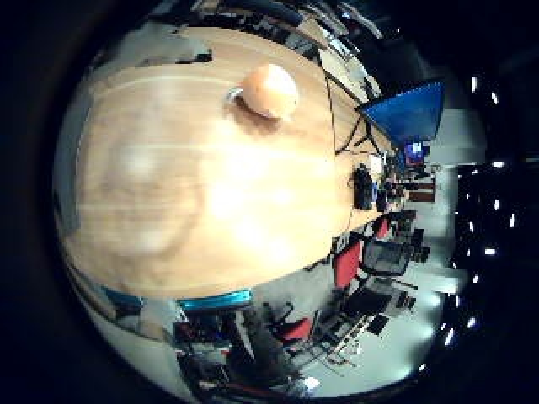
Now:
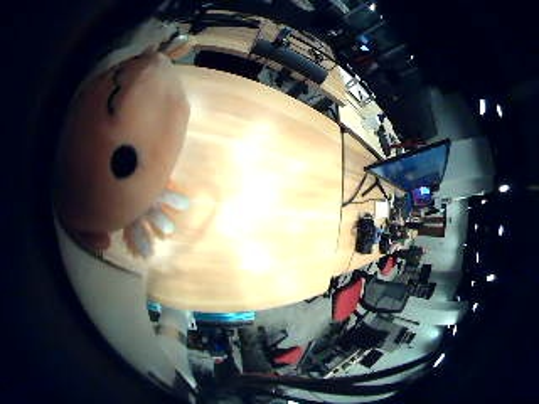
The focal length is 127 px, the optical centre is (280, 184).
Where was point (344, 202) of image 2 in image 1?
[337, 150]
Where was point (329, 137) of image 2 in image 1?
[311, 76]
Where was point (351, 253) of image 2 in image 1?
[350, 209]
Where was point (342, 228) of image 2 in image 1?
[338, 180]
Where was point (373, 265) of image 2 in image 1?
[367, 228]
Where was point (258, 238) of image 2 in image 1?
[233, 187]
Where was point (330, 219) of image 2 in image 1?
[324, 165]
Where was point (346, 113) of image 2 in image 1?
[328, 60]
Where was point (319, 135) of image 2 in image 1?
[299, 73]
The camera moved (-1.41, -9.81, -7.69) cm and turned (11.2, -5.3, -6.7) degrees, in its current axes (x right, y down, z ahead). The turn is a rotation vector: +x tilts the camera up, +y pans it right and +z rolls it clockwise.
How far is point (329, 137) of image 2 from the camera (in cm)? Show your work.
Same point in image 1: (311, 76)
Lens distortion: too large to triangulate
Depth by eye ≈ 49.1 cm
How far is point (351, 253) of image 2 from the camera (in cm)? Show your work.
Same point in image 1: (350, 209)
Lens distortion: too large to triangulate
Depth by eye ≈ 55.7 cm
